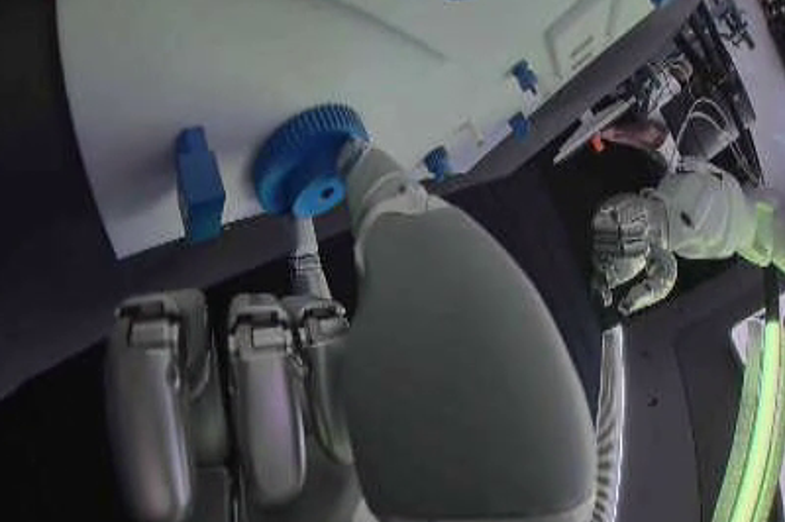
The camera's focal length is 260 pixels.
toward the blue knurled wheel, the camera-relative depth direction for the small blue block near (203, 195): farther
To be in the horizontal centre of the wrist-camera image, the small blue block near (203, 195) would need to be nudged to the right.
